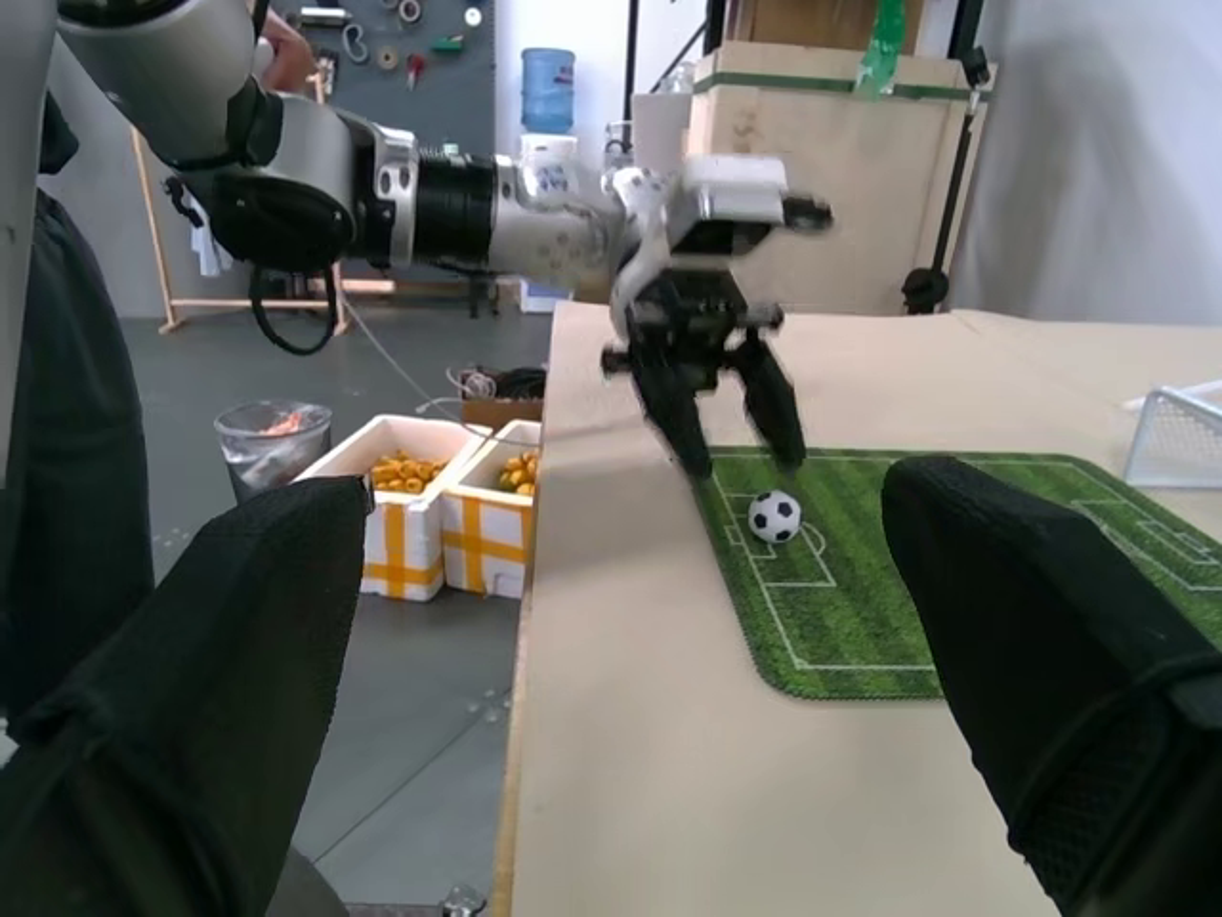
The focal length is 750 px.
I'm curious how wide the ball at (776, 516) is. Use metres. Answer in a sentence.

The ball at (776, 516) is approximately 0.021 m in width.

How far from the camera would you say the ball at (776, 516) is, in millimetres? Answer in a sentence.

The camera is separated from the ball at (776, 516) by 308 mm.

